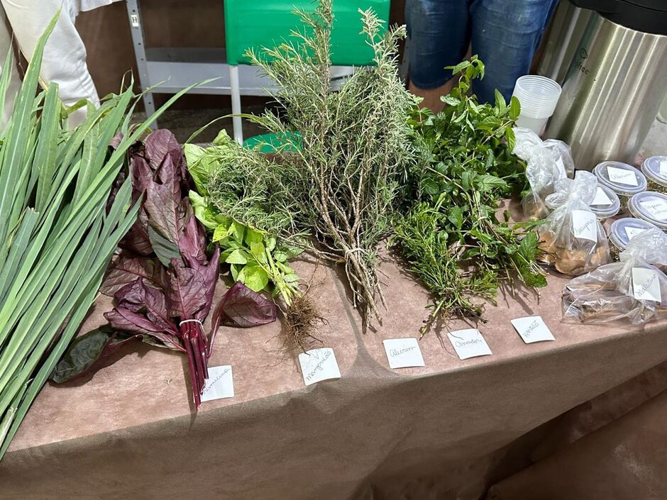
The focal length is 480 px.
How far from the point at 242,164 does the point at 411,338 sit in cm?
45

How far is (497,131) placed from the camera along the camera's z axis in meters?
1.03

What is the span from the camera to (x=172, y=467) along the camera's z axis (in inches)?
32.9

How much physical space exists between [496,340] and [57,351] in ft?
2.42

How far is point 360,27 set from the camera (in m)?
1.42

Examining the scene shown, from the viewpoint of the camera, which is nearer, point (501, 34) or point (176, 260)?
point (176, 260)

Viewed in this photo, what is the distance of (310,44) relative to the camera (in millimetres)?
836

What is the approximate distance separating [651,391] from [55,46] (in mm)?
1927

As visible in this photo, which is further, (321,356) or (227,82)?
(227,82)

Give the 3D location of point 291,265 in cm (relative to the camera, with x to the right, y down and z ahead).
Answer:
(-8, 3, 98)

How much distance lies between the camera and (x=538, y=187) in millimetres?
1080

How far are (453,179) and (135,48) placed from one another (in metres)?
1.47

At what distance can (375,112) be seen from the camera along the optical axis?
2.80 feet

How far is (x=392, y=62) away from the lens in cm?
90

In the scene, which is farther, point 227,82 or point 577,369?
point 227,82

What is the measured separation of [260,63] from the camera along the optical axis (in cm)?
87

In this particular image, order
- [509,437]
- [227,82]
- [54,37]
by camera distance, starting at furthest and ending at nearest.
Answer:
[227,82], [54,37], [509,437]

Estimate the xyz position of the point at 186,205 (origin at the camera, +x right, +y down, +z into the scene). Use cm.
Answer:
(-28, -9, 93)

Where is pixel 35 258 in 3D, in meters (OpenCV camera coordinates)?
(-0.46, 0.01, 0.74)

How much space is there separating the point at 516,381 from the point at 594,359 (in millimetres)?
171

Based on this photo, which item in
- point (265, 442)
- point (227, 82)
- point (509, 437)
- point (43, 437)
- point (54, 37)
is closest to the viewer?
point (43, 437)

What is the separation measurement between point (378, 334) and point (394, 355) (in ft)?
0.17

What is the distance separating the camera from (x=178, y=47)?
224 cm
